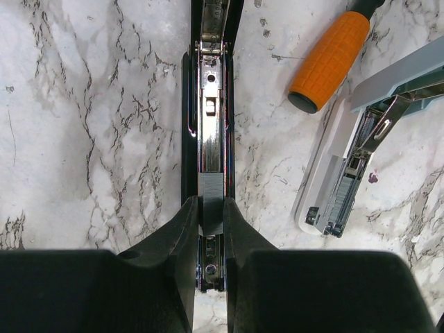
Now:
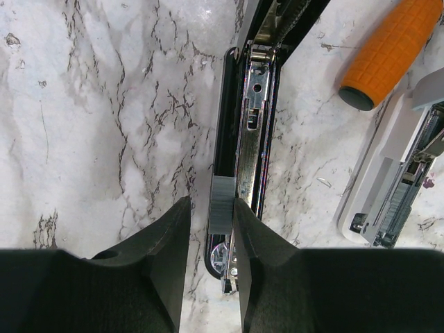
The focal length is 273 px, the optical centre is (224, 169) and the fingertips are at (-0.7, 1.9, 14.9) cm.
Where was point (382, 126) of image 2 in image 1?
[329, 127]
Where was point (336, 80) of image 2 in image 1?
[286, 87]
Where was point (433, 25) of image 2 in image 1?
[363, 40]
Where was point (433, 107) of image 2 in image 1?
[368, 110]
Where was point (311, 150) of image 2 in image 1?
[268, 150]
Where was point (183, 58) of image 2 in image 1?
[146, 66]
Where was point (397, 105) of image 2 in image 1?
[339, 108]
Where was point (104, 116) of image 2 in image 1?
[72, 119]
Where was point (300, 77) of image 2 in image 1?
[254, 84]
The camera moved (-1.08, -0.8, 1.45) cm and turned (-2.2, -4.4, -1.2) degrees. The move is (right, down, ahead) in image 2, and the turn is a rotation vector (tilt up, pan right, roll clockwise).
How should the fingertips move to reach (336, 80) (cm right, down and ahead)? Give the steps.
Match in image 1: (286, 87)
Lens distortion: small
Without the rotation = (286, 87) rotated by (2.2, 4.4, 1.2) degrees = (311, 75)
Shift in x = 311 − 336 = -25 px
Pixels from centre = 311 − 224 = 87 px
Depth = (focal length × move right − pixels from centre × move ahead) ÷ shift = (273 × (-1.08) − 87 × 1.45) ÷ (-25) = (-294.84 − 126.15) ÷ (-25) = -420.99 ÷ (-25) = 16.8 cm
Right of the camera = (x − centre x) × depth ÷ focal length = (336 − 224) × 16.8 ÷ 273 = 6.9 cm
Down from the camera = (y − centre y) × depth ÷ focal length = (80 − 169) × 16.8 ÷ 273 = -5.5 cm
Offset = (right, down, depth) − fingertips = (6.9, -5.5, 16.8) − (-0.7, 1.9, 14.9) = (7.6, -7.4, 1.9) cm
Is that point where the fingertips would close? no
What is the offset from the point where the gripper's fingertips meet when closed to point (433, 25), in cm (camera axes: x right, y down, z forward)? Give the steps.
Match in image 1: (363, 40)
Lens distortion: small
Without the rotation = (363, 40) rotated by (2.2, 4.4, 1.2) degrees = (397, 24)
Shift in x = 397 − 433 = -36 px
Pixels from centre = 397 − 224 = 173 px
Depth = (focal length × move right − pixels from centre × move ahead) ÷ shift = (273 × (-1.08) − 173 × 1.45) ÷ (-36) = (-294.84 − 250.85) ÷ (-36) = -545.69 ÷ (-36) = 15.2 cm
Right of the camera ≈ 11.8 cm
Down from the camera ≈ -8.1 cm
Offset = (right, down, depth) − fingertips = (11.8, -8.1, 15.2) − (-0.7, 1.9, 14.9) = (12.5, -10.0, 0.3) cm
Is that point where the fingertips would close? no
